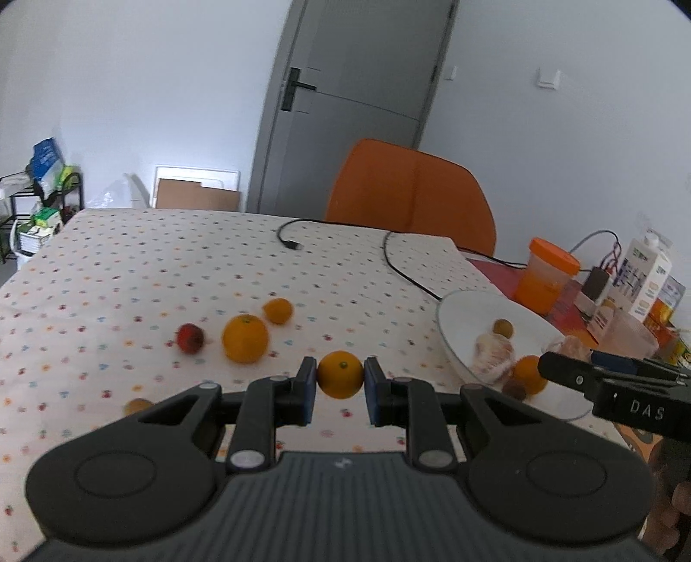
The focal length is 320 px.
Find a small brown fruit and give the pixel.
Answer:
(137,407)

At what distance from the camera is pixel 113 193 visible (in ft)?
3.936

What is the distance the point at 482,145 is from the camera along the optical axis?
1215mm

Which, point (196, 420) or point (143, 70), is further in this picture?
point (143, 70)

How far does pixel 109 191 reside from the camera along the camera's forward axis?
3.917ft

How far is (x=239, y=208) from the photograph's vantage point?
1640 millimetres

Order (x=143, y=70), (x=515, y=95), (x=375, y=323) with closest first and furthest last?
(x=375, y=323) → (x=515, y=95) → (x=143, y=70)

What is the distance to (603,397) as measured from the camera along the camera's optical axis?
0.371ft

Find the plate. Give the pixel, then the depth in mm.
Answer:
[458, 320], 343 mm

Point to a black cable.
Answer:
(412, 279)

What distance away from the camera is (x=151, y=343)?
230 mm

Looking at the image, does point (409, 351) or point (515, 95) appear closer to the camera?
point (409, 351)

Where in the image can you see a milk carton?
[648, 277]

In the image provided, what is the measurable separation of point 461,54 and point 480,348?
1.676 metres

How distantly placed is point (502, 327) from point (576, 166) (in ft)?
2.725

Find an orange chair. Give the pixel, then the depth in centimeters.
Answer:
(410, 195), 79.5 centimeters

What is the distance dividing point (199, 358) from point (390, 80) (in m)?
1.736

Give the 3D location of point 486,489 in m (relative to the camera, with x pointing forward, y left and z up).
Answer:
(0.047, -0.027, -0.037)

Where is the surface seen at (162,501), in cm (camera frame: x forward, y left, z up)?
(4.2, 3.3, -3.8)

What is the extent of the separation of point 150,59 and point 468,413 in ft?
6.015

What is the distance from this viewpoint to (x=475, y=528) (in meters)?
0.039

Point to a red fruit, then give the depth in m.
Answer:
[190,338], 0.228 m

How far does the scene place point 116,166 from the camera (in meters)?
1.311
